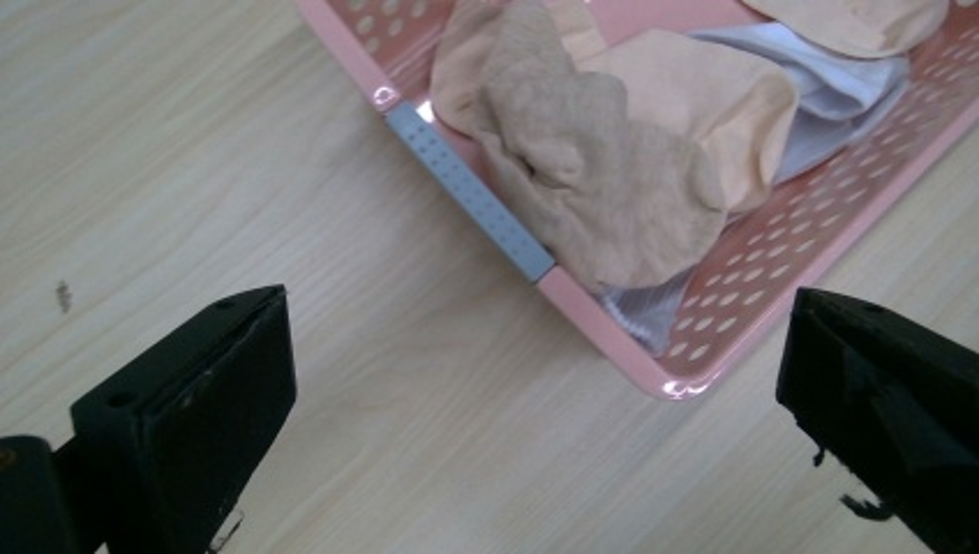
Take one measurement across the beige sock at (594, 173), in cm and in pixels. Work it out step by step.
True size ~ 13.3 cm
Endpoints: (483, 74), (693, 262)
Size in the image = sqrt((693 - 483)**2 + (262 - 74)**2) = 282 px
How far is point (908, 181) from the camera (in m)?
0.186
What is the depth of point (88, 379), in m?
0.237
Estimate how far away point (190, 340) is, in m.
0.070
